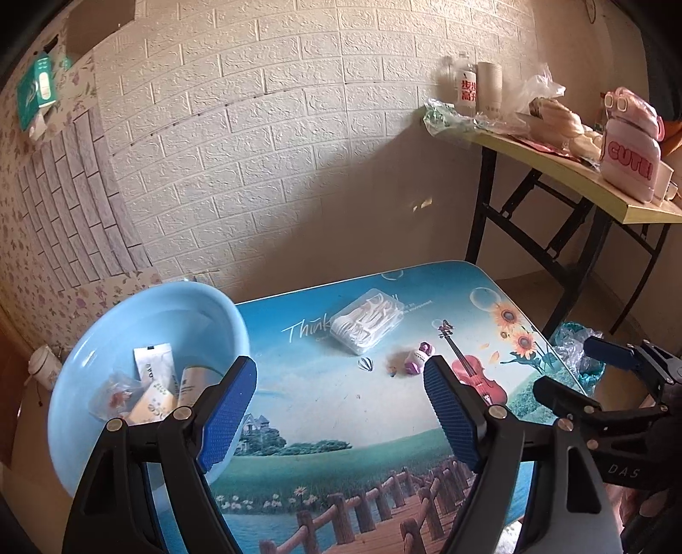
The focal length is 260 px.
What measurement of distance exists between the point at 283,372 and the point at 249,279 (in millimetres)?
622

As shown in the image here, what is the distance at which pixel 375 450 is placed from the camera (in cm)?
19.6

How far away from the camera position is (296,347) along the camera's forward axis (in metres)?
0.297

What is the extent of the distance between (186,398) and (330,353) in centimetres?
16.1

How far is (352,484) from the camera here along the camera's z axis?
0.566 ft

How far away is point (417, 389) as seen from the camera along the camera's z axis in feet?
0.785

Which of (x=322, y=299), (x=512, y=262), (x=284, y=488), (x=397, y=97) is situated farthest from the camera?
(x=512, y=262)

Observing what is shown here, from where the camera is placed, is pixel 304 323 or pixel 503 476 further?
pixel 304 323

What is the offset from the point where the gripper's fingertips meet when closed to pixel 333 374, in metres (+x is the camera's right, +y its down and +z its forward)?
(-0.007, 0.054, 0.133)

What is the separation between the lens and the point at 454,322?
0.990 feet

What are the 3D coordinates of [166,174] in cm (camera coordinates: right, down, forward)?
(-48.2, -31.9, 55.8)

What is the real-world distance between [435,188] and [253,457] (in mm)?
803

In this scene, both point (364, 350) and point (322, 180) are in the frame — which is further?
point (322, 180)

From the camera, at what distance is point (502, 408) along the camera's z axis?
7.0cm

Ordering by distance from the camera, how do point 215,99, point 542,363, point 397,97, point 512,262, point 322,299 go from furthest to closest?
point 512,262
point 397,97
point 215,99
point 322,299
point 542,363

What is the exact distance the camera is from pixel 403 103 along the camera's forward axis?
0.555 metres

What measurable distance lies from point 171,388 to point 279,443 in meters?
0.138

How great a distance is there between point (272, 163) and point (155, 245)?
462mm

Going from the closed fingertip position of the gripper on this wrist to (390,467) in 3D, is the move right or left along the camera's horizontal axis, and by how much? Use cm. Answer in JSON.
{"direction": "right", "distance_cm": 4.3}

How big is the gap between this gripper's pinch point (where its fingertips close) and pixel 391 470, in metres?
0.134

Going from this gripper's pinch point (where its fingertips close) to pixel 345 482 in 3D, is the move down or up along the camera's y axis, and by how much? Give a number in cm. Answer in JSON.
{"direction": "down", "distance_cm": 12.5}

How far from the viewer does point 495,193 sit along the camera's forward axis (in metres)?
0.666

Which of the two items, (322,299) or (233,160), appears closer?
(322,299)

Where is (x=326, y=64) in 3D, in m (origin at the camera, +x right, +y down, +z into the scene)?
(-0.034, -0.548, 0.465)

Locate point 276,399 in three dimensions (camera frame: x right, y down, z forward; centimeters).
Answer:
(-6.5, 11.2, 24.5)

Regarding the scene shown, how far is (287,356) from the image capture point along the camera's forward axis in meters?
0.288

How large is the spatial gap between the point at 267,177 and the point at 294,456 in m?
0.646
